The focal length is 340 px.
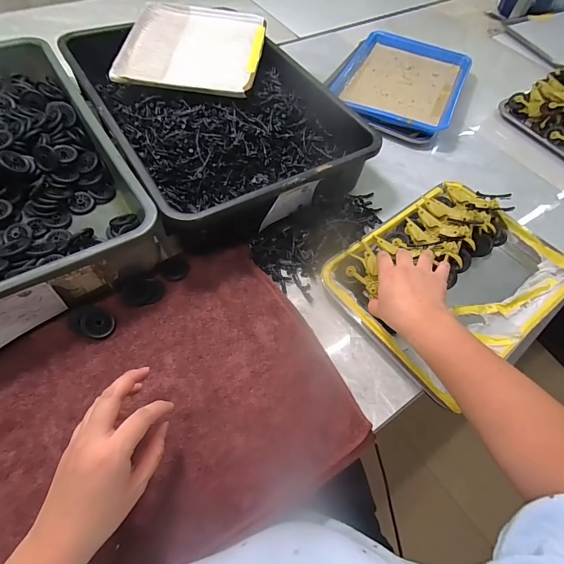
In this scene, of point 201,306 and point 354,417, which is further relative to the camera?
point 201,306

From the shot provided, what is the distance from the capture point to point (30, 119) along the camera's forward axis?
0.542 meters

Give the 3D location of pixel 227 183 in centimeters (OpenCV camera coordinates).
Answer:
(-8.9, -16.2, 56.5)

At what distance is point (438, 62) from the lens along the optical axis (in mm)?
838

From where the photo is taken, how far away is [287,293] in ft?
1.620

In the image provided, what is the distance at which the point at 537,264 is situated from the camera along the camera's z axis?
567 millimetres

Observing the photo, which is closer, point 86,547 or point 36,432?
point 86,547

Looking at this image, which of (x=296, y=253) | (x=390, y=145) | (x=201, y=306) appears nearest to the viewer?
(x=201, y=306)

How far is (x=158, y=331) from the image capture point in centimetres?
44.3

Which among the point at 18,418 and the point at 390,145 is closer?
the point at 18,418

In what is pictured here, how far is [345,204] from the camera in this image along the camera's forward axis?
582 millimetres

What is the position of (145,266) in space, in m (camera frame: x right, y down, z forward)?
(-0.193, -0.022, 0.486)

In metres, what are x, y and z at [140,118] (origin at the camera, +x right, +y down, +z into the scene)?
(-0.247, -0.285, 0.600)

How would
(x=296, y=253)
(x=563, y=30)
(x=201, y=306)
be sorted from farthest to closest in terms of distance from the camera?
(x=563, y=30)
(x=296, y=253)
(x=201, y=306)

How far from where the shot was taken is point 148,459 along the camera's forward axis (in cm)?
30.7

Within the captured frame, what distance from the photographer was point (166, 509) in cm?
34.8

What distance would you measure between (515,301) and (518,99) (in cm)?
54.5

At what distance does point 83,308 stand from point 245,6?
103.8 centimetres

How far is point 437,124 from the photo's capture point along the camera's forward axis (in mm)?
726

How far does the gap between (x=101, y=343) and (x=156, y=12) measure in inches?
25.86

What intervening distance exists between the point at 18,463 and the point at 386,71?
37.78 inches

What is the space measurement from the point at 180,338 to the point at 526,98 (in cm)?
89.4

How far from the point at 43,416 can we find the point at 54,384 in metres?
0.035
